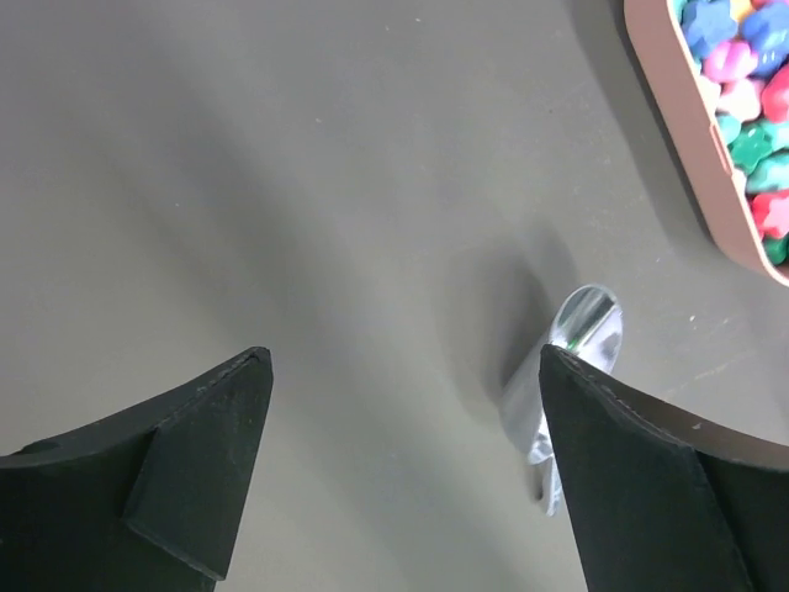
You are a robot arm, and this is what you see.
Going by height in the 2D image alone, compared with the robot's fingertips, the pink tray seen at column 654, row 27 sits higher.
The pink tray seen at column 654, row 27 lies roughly 17.7 centimeters from the fingertips.
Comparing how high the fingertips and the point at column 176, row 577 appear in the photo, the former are higher.
